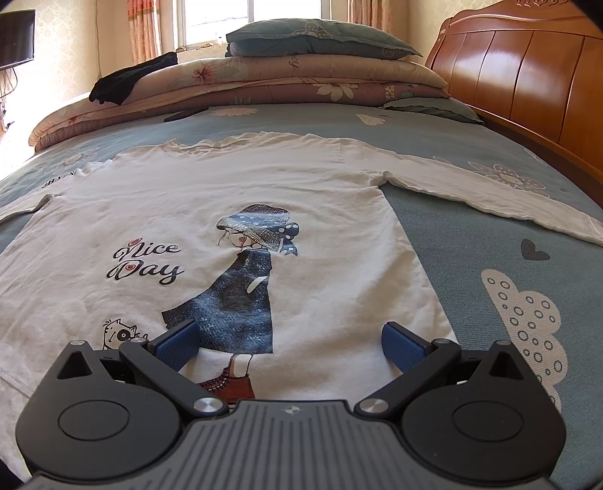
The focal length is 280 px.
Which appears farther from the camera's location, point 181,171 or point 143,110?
point 143,110

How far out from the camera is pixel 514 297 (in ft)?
0.541

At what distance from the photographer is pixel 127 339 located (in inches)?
5.67

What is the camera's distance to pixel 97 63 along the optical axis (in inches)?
63.25

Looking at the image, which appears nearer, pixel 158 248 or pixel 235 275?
pixel 235 275

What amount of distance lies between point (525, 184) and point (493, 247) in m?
0.293

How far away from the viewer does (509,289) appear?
0.172m

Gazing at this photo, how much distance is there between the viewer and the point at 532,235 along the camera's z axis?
8.83 inches

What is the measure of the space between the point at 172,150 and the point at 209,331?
0.418 m

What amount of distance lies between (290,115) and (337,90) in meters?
0.346

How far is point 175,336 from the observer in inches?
4.32

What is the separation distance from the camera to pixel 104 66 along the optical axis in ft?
5.624

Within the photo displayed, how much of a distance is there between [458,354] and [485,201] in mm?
286

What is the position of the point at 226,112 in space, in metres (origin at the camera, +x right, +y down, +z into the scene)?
(-0.196, -0.441, 0.745)

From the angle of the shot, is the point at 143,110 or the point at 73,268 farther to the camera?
the point at 143,110

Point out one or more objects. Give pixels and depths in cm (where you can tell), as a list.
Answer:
- wooden headboard (519, 75)
- blue-green bedsheet (470, 245): 21.3 cm
- black garment (127, 77): 76.4 cm
- white long-sleeved shirt (225, 196): 28.5 cm
- pillow (312, 38): 74.1 cm

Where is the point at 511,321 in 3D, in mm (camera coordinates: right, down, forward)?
(154, 43, 149)

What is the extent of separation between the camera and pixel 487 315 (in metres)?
0.155
